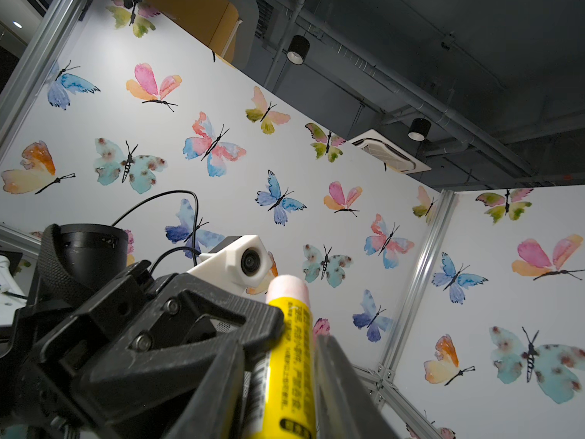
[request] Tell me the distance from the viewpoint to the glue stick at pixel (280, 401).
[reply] 3.0 in
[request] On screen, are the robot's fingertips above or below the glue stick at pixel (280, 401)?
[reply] above
